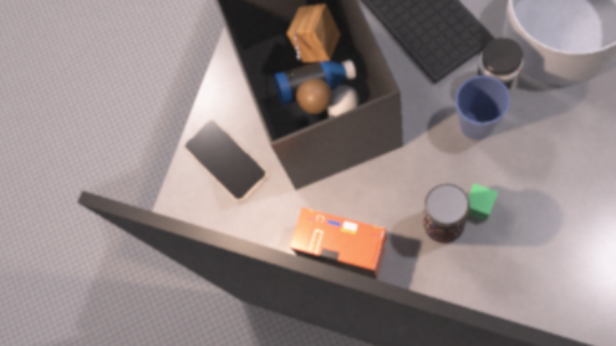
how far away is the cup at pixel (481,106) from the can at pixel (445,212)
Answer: 25.1 centimeters.
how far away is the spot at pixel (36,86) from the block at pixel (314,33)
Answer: 148.6 centimeters.
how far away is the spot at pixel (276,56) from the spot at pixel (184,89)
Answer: 98.1 centimeters.
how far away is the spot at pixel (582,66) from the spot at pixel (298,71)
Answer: 45.4 centimeters.
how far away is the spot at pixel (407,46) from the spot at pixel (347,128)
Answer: 28.1 centimeters.
